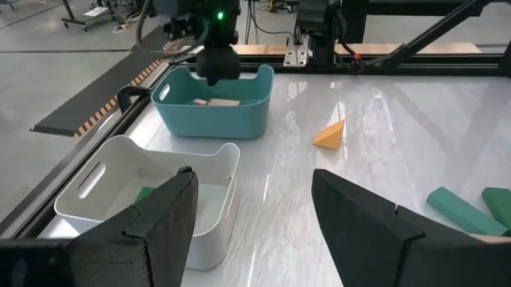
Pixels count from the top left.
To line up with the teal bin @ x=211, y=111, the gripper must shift left.
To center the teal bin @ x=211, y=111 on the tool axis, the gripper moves 4.3 cm to the left and 7.8 cm down.
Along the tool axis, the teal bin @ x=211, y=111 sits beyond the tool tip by 36.3 cm.
